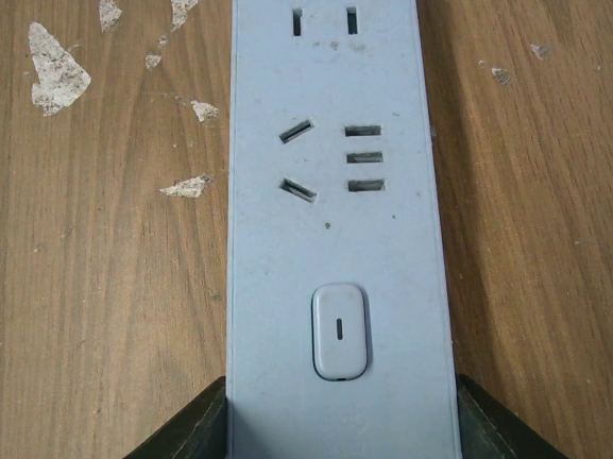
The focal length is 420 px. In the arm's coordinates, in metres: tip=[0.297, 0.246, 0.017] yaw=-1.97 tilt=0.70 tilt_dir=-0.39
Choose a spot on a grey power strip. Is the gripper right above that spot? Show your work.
Grey power strip: pixel (343, 413)
Going straight down, the gripper lands at: (343, 399)
Error right in the image ≈ 0.000 m
Error up in the image ≈ -0.001 m
Image right, in the arm's axes = (cos(yaw), sin(yaw)) = (cos(-1.97), sin(-1.97)) = (-0.389, -0.921)
Image up, in the arm's axes = (-sin(yaw), cos(yaw)) = (0.921, -0.389)
Move = error right * image right + error up * image up = 0.000 * (-0.389, -0.921) + (-0.001) * (0.921, -0.389) = (-0.001, 0.000) m
Target = tip + move = (0.297, 0.246) + (-0.001, 0.000) = (0.296, 0.246) m
Distance to move = sqrt((-0.001)^2 + 0.000^2) = 0.001 m
Lined up (within 0.02 m)? 0.001 < 0.02, so yes
